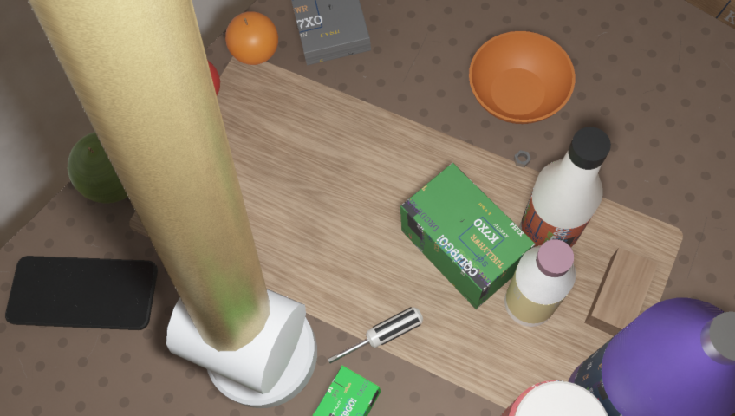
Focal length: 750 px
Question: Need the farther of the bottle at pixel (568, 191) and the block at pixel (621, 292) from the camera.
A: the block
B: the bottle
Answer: A

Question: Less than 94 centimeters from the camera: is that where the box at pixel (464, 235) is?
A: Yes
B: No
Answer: A

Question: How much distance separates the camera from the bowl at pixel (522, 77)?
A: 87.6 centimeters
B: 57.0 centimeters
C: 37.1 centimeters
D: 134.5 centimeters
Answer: A

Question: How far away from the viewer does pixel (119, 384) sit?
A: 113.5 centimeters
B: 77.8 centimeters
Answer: B

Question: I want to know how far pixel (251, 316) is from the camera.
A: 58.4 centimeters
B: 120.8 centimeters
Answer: A

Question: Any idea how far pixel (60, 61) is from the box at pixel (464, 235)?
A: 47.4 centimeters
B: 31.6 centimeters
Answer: A

